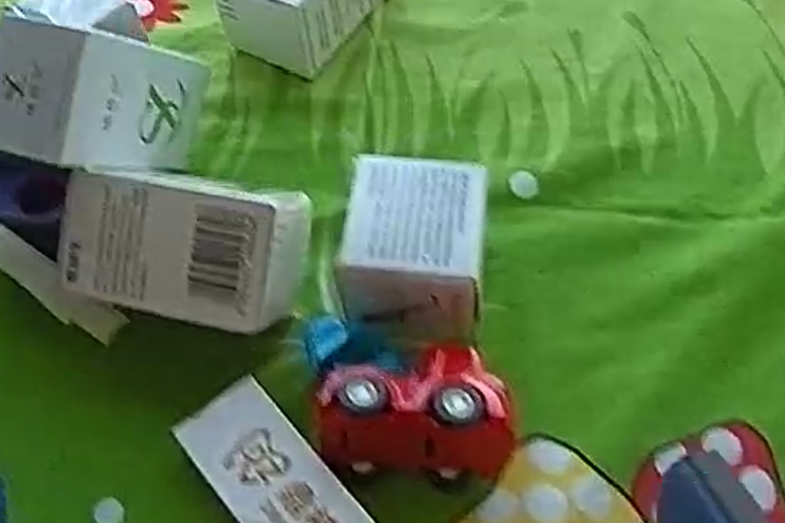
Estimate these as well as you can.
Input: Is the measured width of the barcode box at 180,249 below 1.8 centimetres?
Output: no
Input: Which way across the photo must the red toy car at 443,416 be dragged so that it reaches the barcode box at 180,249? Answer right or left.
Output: left
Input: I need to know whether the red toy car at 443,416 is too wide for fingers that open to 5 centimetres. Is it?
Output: no
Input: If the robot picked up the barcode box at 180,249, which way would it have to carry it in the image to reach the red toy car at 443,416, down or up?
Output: down
